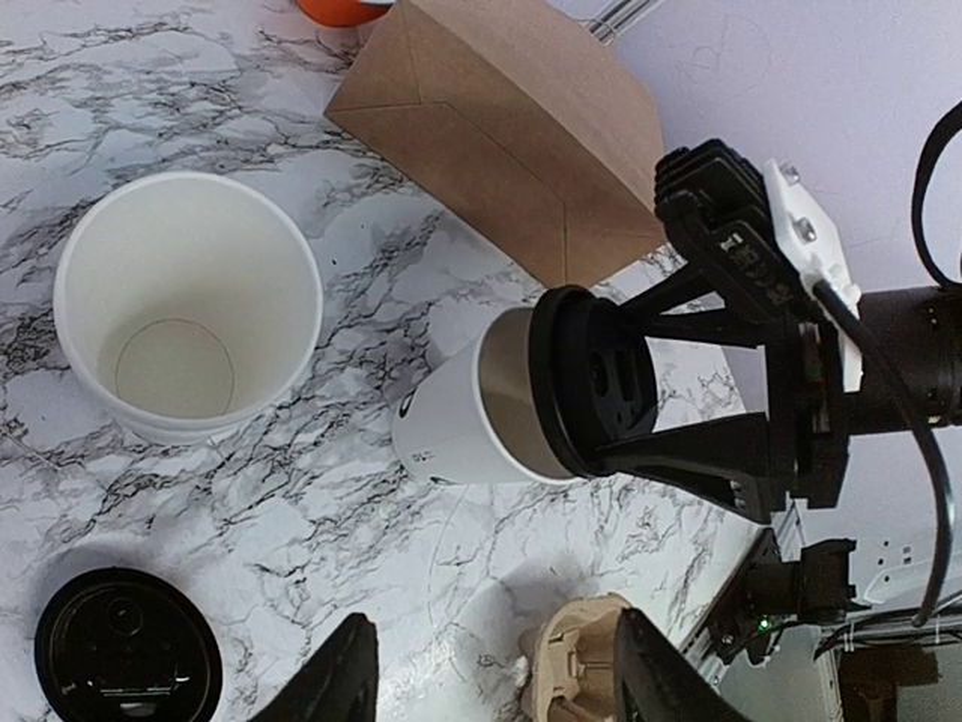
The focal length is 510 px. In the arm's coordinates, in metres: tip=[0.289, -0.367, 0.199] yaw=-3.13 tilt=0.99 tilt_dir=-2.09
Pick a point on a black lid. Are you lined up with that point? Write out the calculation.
Black lid: pixel (125, 650)
Where the gripper would land, going straight down: (274, 582)
Offset right in the image ≈ -0.077 m
Offset up in the image ≈ -0.041 m
Image right, in the arm's axes = (cos(yaw), sin(yaw)) = (cos(-3.13), sin(-3.13)) = (-1.000, -0.012)
Image up, in the arm's axes = (-sin(yaw), cos(yaw)) = (0.012, -1.000)
Move = offset right × image right + offset up × image up = -0.077 × (-1.000, -0.012) + (-0.041) × (0.012, -1.000) = (0.077, 0.042) m
Target = tip + move = (0.289, -0.367) + (0.077, 0.042) = (0.366, -0.325) m
Distance to move = √(0.077² + 0.042²) = 0.088 m
Lined up (within 0.02 m)? 0.088 ≥ 0.02, so no
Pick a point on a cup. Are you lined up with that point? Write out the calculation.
Cup: pixel (188, 301)
Where the gripper would land, going straight down: (274, 582)
Offset right in the image ≈ -0.068 m
Offset up in the image ≈ 0.126 m
Image right, in the arm's axes = (cos(yaw), sin(yaw)) = (cos(-3.13), sin(-3.13)) = (-1.000, -0.012)
Image up, in the arm's axes = (-sin(yaw), cos(yaw)) = (0.012, -1.000)
Move = offset right × image right + offset up × image up = -0.068 × (-1.000, -0.012) + 0.126 × (0.012, -1.000) = (0.070, -0.125) m
Target = tip + move = (0.289, -0.367) + (0.070, -0.125) = (0.359, -0.492) m
Distance to move = √(0.070² + (-0.125)²) = 0.143 m
Lined up (within 0.02 m)? 0.143 ≥ 0.02, so no
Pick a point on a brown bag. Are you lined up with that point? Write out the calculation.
Brown bag: pixel (496, 101)
Where the gripper would land, going straight down: (274, 582)
Offset right in the image ≈ 0.073 m
Offset up in the image ≈ 0.295 m
Image right, in the arm's axes = (cos(yaw), sin(yaw)) = (cos(-3.13), sin(-3.13)) = (-1.000, -0.012)
Image up, in the arm's axes = (-sin(yaw), cos(yaw)) = (0.012, -1.000)
Move = offset right × image right + offset up × image up = 0.073 × (-1.000, -0.012) + 0.295 × (0.012, -1.000) = (-0.069, -0.296) m
Target = tip + move = (0.289, -0.367) + (-0.069, -0.296) = (0.220, -0.663) m
Distance to move = √((-0.069)² + (-0.296)²) = 0.304 m
Lined up (within 0.02 m)? 0.304 ≥ 0.02, so no
